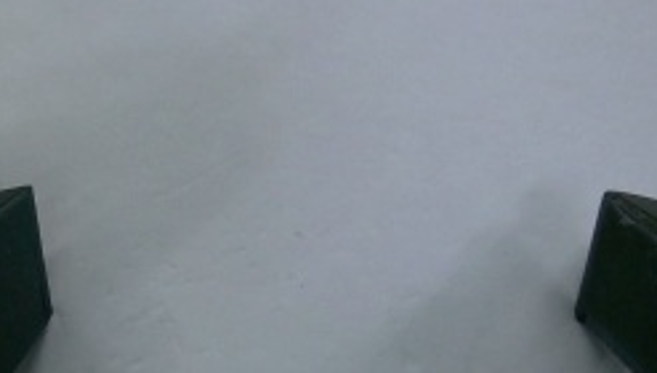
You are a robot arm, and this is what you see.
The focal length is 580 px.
Measured in 3D, the distance from point (485, 307) to point (344, 166) is 0.04 m.
A string stretched from point (349, 89) to point (246, 342) would measure 0.06 m.
Point (283, 121) lies at a distance from point (129, 9) of about 0.04 m.
From the look of it, point (246, 342) is 0.09 m from the camera.
From the viewpoint of this photo, point (129, 9) is 0.12 m away.
